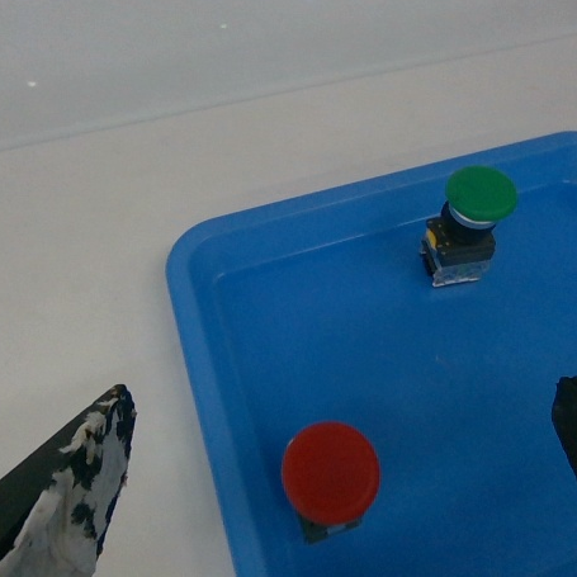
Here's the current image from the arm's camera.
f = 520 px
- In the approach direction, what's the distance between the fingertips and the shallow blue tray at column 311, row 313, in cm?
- In the gripper's forward direction, the gap from the tips to the shallow blue tray at column 311, row 313 measures 19.4 cm.
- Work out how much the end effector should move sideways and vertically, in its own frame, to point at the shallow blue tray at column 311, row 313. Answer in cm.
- The in-plane displacement from the gripper axis to the shallow blue tray at column 311, row 313 amounts to 0.4 cm left and 10.7 cm down.
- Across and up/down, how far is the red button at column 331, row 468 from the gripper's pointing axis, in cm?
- To center the red button at column 331, row 468 on the tool axis, the gripper moves 0.2 cm right and 9.0 cm down.
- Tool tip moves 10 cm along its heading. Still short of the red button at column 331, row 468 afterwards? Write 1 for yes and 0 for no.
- 0
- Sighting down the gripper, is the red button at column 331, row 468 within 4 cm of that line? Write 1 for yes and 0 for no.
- 0
